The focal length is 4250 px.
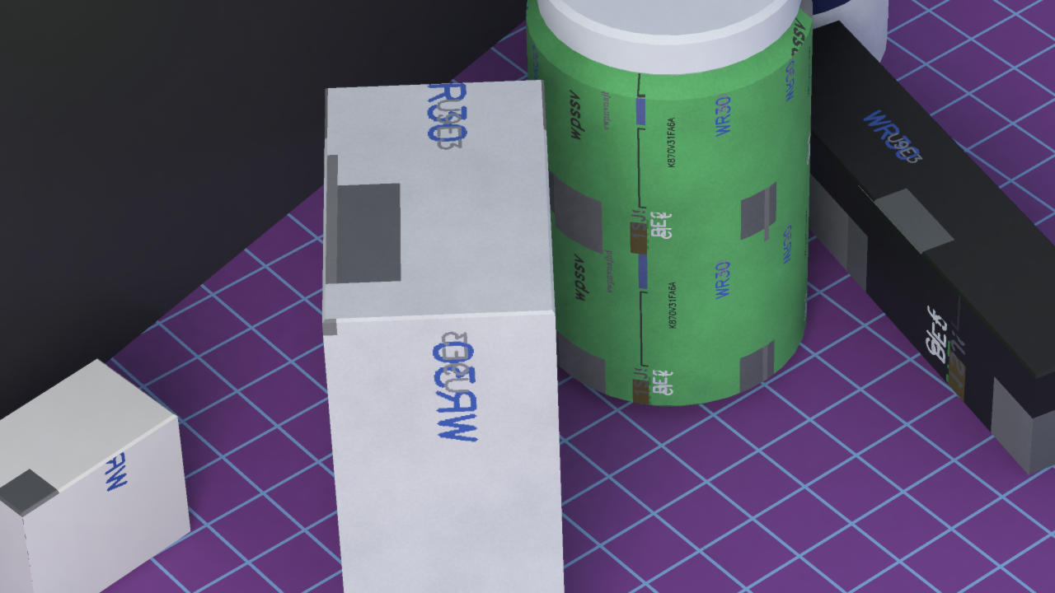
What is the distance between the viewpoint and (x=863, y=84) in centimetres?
139.7

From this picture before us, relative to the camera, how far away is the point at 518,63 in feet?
4.850

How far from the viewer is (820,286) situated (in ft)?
4.547

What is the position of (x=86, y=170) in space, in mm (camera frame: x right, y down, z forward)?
(-137, -39, 1317)

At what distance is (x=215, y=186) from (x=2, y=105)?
126mm

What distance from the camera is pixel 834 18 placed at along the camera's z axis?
143.4 cm

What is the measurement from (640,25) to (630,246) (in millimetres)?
79

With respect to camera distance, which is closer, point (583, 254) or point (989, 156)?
point (583, 254)

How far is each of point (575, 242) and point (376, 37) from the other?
0.149 meters

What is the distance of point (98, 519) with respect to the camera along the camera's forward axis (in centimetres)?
127.2

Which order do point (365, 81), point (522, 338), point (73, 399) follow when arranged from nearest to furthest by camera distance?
point (522, 338), point (73, 399), point (365, 81)

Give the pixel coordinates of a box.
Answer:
(934, 245)

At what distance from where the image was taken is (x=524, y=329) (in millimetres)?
1151

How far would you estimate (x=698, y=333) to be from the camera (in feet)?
4.321

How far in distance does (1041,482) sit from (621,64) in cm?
19.2

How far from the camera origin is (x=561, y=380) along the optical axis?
1.355m

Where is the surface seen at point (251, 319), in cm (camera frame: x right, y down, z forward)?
(-9.0, 0.8, 138.2)

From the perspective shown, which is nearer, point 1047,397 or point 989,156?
point 1047,397
